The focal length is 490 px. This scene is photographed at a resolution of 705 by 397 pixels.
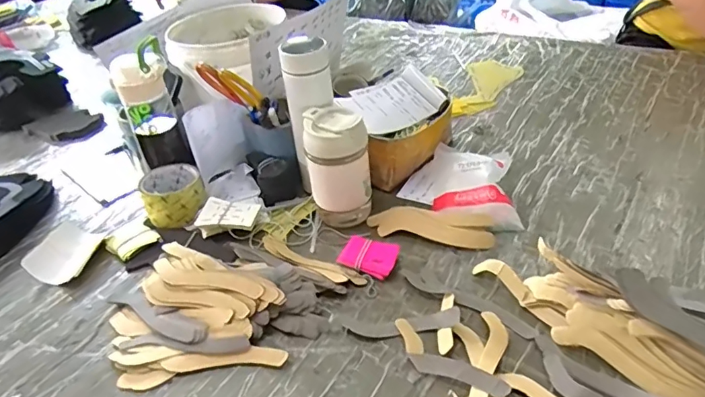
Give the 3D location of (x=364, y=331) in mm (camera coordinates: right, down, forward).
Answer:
(14, 148, 550)

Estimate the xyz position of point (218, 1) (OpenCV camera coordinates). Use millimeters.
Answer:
(-252, -371, 930)

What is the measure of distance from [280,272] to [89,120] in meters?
0.682

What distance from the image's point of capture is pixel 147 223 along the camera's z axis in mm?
744

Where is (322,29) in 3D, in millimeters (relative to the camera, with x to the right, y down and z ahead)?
(-54, -305, 892)

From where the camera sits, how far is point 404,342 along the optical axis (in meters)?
0.531

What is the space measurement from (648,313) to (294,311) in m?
0.359

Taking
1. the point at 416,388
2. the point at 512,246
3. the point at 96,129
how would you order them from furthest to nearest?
the point at 96,129
the point at 512,246
the point at 416,388

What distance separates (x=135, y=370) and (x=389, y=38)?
0.962 meters

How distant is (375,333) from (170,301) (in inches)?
9.65

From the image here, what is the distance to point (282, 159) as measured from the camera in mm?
754

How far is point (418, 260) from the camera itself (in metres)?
0.630

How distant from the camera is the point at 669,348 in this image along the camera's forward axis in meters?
0.461

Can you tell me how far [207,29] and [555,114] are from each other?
65.5 centimetres

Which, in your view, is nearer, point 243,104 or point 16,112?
point 243,104

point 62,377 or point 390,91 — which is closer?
point 62,377

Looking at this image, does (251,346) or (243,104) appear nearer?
(251,346)

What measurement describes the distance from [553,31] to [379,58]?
2.004ft

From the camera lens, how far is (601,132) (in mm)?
824

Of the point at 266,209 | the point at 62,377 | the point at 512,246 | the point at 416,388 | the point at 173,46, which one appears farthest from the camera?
the point at 173,46

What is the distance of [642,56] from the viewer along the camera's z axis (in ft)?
3.330

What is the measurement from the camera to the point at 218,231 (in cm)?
69.4

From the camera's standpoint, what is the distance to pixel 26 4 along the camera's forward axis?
1465mm
